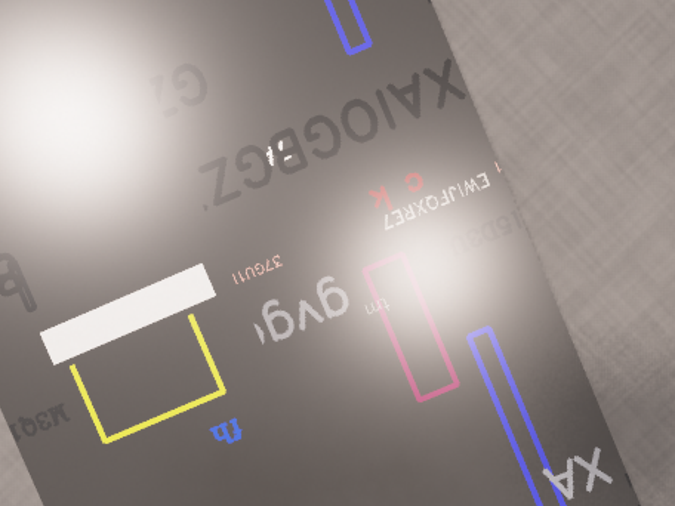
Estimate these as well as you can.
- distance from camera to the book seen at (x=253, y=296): 0.21 m
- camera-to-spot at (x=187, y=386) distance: 0.21 m
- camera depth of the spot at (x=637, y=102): 0.24 m
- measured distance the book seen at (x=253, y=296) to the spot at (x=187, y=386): 0.03 m
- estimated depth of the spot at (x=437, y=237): 0.21 m
